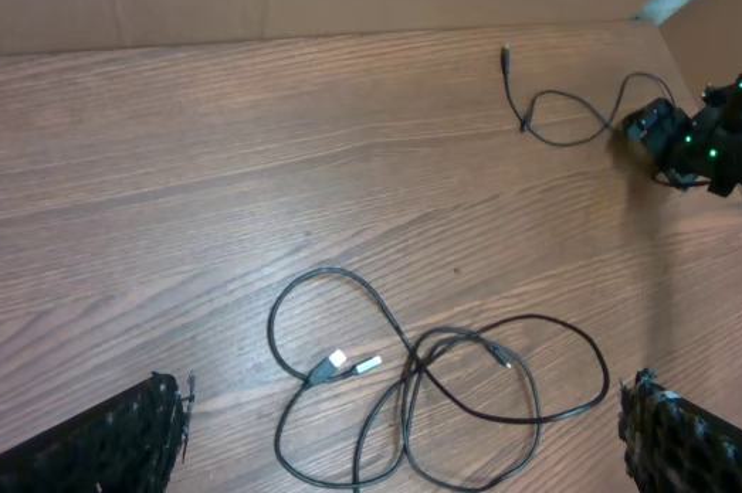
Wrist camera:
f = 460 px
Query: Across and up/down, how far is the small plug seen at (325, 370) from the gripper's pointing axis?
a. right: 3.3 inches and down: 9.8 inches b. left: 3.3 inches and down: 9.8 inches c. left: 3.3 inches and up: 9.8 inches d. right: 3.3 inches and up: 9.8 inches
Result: b
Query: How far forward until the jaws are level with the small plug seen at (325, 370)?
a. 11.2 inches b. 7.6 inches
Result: a
